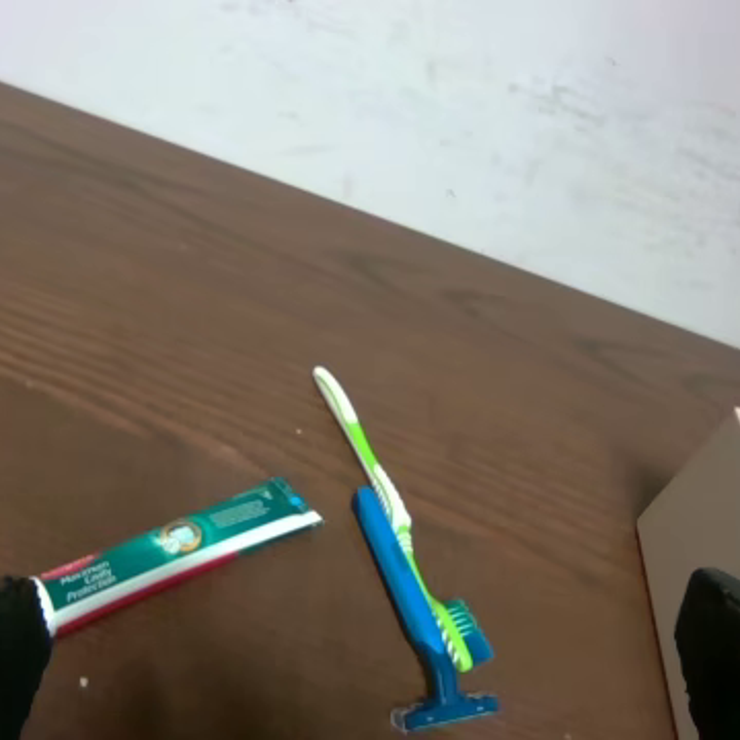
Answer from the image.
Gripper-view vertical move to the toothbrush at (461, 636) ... Down
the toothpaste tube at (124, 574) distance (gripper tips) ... 16.9 cm
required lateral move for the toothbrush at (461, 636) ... Right
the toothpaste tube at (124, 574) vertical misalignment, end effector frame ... Down: 9.8 cm
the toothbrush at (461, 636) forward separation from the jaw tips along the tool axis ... 12.6 cm
